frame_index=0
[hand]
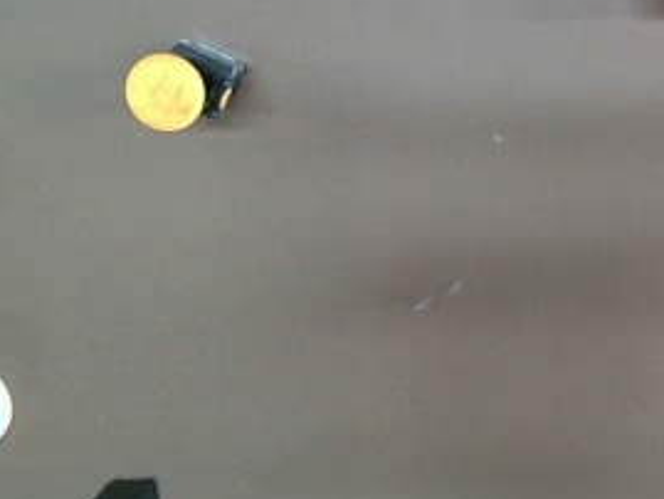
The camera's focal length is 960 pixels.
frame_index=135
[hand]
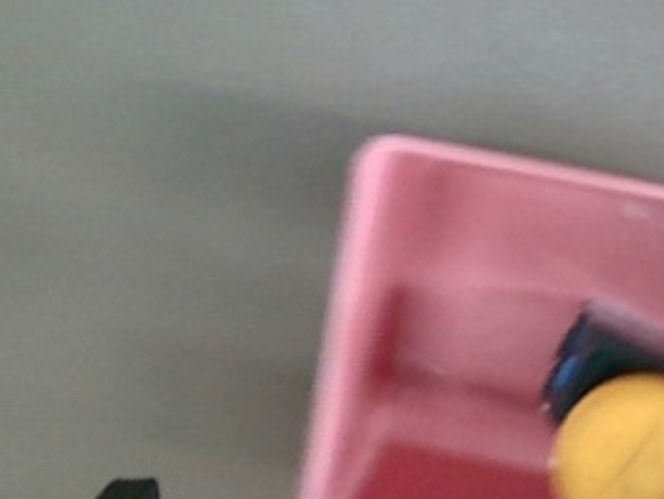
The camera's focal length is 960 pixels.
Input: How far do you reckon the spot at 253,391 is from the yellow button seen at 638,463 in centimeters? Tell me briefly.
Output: Best guess: 13.6 centimetres.
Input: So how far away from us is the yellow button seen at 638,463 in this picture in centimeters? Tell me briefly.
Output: 20.8 centimetres.
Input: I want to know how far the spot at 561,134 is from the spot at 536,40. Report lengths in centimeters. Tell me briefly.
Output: About 2.9 centimetres.
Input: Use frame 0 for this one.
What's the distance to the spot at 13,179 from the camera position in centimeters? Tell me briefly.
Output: Approximately 60.2 centimetres.
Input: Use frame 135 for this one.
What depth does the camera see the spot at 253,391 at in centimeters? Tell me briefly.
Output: Estimated at 31.0 centimetres.
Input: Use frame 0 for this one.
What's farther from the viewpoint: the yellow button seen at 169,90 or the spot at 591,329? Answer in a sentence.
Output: That would be the spot at 591,329.
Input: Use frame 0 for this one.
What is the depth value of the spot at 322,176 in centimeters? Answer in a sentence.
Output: It's roughly 56.9 centimetres from the lens.
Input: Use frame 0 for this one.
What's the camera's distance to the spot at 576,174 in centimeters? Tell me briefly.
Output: Roughly 54.2 centimetres.
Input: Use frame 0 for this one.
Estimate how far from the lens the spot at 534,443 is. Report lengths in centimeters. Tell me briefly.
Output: Somewhere near 59.9 centimetres.
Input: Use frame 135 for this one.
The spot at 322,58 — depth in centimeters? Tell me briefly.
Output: Looks like 28.5 centimetres.
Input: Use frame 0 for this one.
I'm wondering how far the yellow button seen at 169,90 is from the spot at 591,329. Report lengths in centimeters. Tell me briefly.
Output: Approximately 28.0 centimetres.
